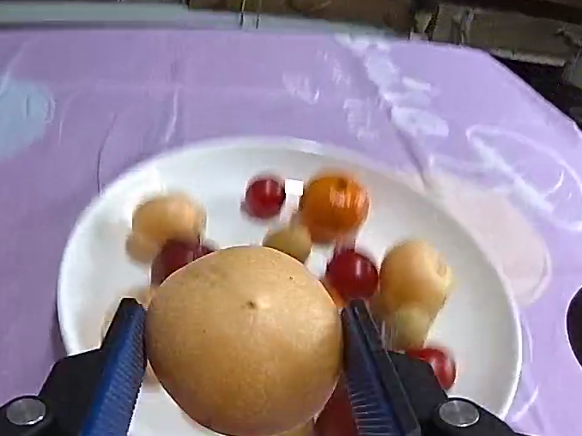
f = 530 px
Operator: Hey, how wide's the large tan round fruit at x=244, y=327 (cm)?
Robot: approximately 4.3 cm
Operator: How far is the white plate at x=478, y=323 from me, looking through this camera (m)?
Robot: approximately 0.288 m
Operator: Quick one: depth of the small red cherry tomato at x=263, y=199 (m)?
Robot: approximately 0.345 m
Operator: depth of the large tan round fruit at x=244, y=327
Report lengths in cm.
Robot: approximately 10.7 cm
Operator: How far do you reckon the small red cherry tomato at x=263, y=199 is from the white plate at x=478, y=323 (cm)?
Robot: approximately 15.9 cm
